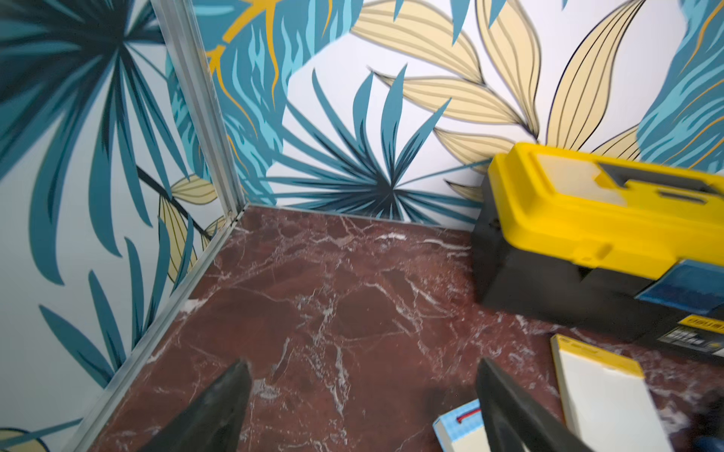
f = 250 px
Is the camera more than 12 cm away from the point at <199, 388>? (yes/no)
yes
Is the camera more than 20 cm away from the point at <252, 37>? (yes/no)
yes
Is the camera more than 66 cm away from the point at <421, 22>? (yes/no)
no
